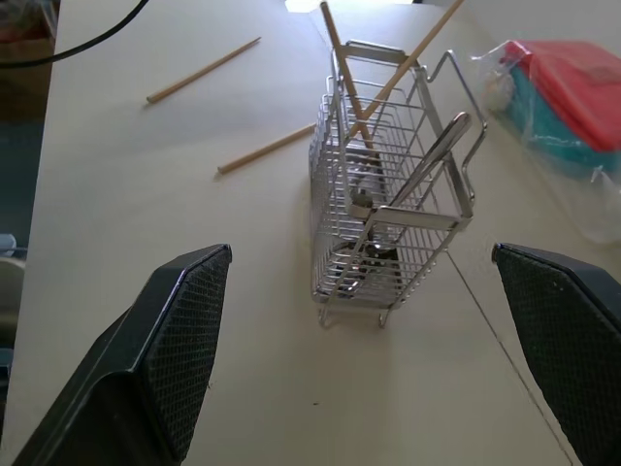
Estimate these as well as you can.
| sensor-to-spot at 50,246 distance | 32.7 cm |
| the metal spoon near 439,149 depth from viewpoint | 27.2 cm |
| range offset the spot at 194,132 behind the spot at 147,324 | 38.2 cm |
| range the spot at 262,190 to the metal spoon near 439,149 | 19.6 cm |
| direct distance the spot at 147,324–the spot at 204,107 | 45.7 cm |
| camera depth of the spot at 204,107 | 47.4 cm |
